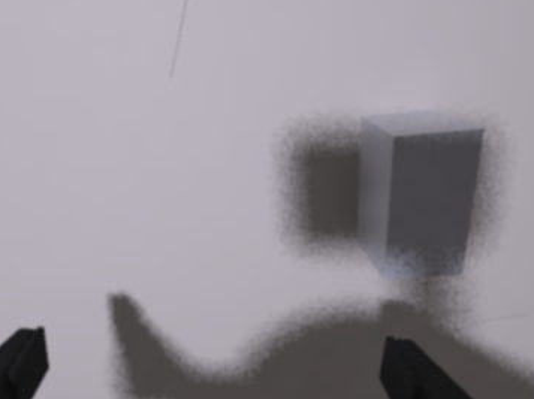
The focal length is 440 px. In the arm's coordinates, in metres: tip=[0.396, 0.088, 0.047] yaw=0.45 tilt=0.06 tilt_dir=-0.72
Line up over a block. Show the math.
Block: at (416, 192)
Spot straight below the gripper: (213, 269)
Offset right in the picture ~ 0.053 m
Offset up in the picture ~ 0.040 m
Picture right, in the arm's axes = (cos(yaw), sin(yaw)) = (cos(0.45), sin(0.45)) = (0.900, 0.435)
Picture up, in the arm's axes = (-sin(yaw), cos(yaw)) = (-0.435, 0.900)
Move = offset right * picture right + offset up * picture up = 0.053 * (0.900, 0.435) + 0.040 * (-0.435, 0.900) = (0.030, 0.059) m
Goal = tip + move = (0.396, 0.088) + (0.030, 0.059) = (0.426, 0.147) m
Distance to move = sqrt(0.030**2 + 0.059**2) = 0.066 m
Lined up to begin with (within 0.02 m)? 0.066 >= 0.02, so no
